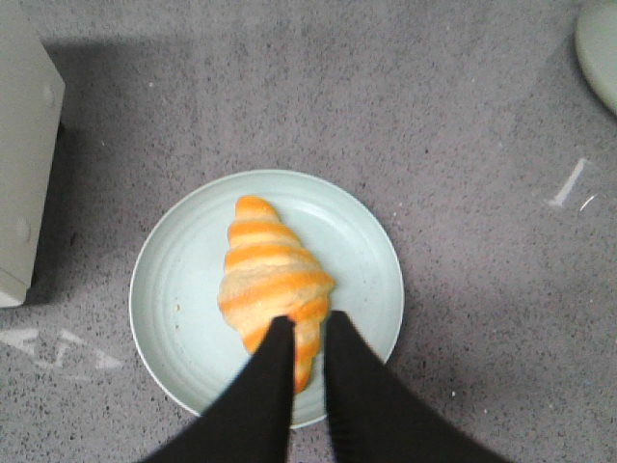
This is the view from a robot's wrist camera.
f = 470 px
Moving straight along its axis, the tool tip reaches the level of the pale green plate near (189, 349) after 7.8 in.
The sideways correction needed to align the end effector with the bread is 1.0 in left.
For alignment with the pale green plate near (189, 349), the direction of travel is left.
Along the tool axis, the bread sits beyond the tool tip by 7.6 in.
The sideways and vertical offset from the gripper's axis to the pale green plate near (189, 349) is 3.5 in left and 5.5 in down.
